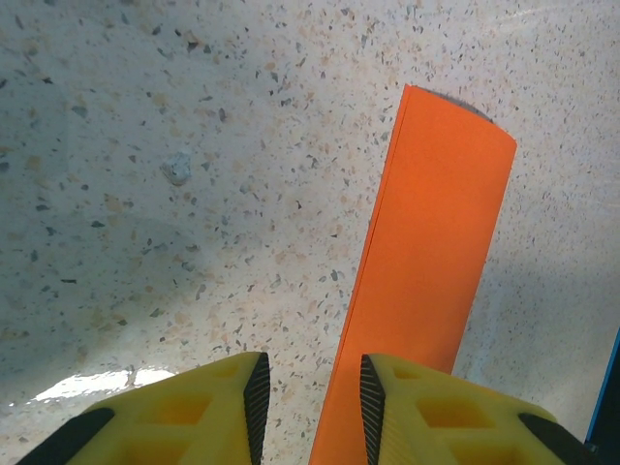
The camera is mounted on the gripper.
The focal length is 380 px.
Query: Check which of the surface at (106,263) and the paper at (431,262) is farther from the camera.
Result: the paper at (431,262)
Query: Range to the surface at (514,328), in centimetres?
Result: 27.9 centimetres
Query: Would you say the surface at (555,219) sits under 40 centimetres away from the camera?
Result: yes
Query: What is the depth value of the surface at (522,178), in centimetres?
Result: 23.4 centimetres
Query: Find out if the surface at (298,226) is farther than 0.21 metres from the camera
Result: no
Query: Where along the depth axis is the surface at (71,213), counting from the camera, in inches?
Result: 3.5 inches
